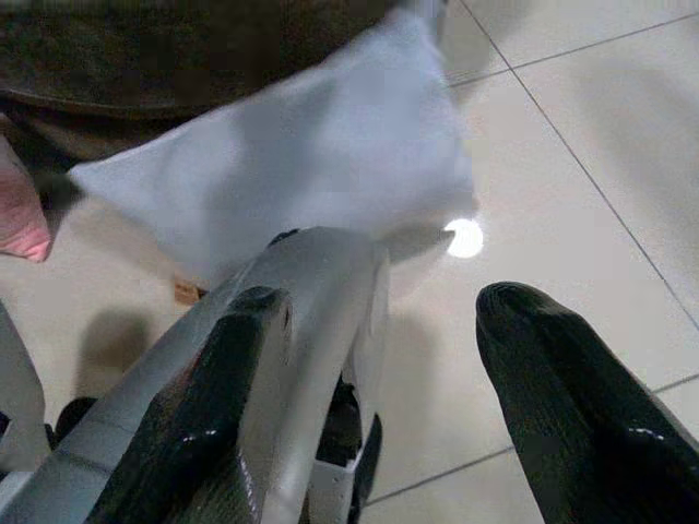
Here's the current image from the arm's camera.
Now find how far the point at [604, 288] is from the point at [560, 180]. Answer in millimeters. Roughly is fine.
=> 185 mm.
So how far is the point at [650, 274] from the point at [591, 280], in millimeters? Roughly is fine.
=> 88 mm.
What distance separates the point at [650, 274] from the camera, in millimeters? Roughly is fine.
=> 629 mm.
What's the distance from my viewpoint to the point at [560, 180], in millimeters? Roughly is fine.
=> 695 mm.
How far is the point at [604, 288] from me, looking through this camera, in millimeters? Roughly is fine.
=> 621 mm.
What is the depth value of the point at [577, 264], in millimeters? Roughly is fine.
=> 636 mm.
